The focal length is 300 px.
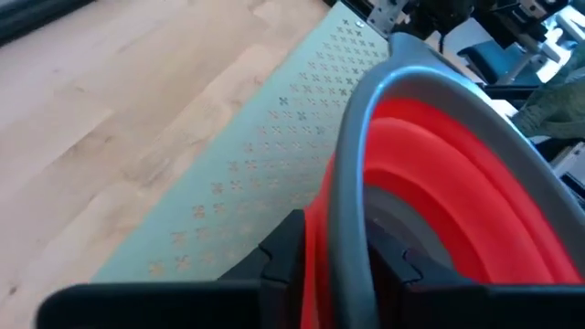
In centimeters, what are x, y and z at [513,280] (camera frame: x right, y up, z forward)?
(12.5, -6.5, 16.8)

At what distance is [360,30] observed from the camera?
0.890 feet

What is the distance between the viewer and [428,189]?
17.8 centimetres

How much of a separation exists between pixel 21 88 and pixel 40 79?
1.7 cm

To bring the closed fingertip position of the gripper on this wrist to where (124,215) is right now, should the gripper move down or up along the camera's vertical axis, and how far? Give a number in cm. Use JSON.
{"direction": "down", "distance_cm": 2.4}

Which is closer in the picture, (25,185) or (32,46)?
(25,185)

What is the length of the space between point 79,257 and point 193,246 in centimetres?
16.9

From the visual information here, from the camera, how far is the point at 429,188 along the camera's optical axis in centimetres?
17.8

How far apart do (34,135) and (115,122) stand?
0.213ft

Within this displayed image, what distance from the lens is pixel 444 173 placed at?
17.3 cm

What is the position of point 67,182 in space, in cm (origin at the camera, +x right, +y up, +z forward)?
(-20.0, -1.3, 25.7)

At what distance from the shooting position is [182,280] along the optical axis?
0.13 meters

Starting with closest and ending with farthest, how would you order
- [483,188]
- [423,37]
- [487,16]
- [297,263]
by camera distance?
[297,263] → [483,188] → [423,37] → [487,16]

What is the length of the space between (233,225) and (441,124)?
12.2cm

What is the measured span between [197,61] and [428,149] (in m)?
0.31

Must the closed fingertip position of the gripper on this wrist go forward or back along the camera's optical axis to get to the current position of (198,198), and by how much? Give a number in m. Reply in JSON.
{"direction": "forward", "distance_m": 0.038}

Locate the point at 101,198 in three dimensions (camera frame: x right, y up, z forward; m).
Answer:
(-0.174, -0.028, 0.263)

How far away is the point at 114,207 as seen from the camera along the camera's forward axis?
0.27 metres

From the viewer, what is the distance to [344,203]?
0.08 metres

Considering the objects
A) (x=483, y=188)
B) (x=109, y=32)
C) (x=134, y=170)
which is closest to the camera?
(x=483, y=188)

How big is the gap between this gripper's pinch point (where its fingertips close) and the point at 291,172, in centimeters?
6.8

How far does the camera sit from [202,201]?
0.15 meters

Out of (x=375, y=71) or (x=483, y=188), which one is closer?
(x=375, y=71)

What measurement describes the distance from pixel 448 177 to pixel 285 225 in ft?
0.41

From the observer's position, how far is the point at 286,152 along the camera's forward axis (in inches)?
7.04

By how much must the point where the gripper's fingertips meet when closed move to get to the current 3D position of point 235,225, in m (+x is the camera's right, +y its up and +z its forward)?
(-0.040, -0.010, 0.040)

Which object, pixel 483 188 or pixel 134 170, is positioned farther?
pixel 134 170
